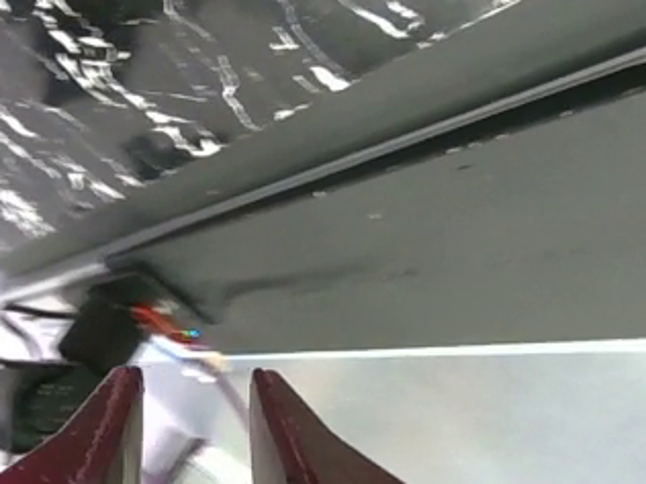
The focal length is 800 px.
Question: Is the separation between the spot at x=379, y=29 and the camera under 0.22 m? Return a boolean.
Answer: false

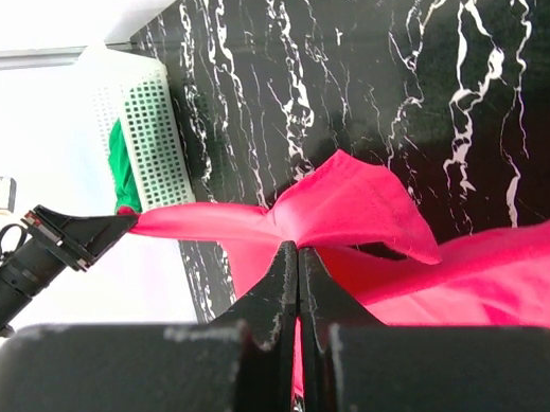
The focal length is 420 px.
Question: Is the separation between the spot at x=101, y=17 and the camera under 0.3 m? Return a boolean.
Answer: false

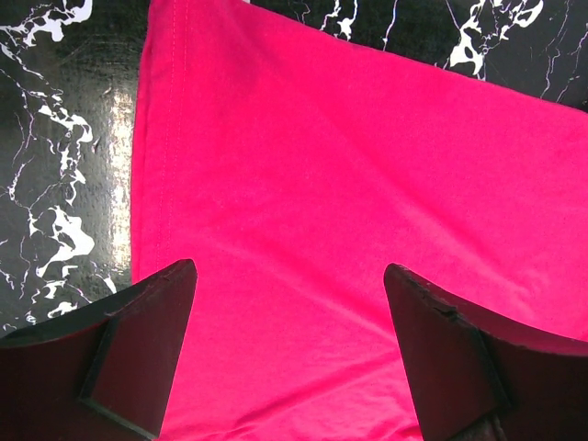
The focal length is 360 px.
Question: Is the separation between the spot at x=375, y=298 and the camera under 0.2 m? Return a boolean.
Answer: false

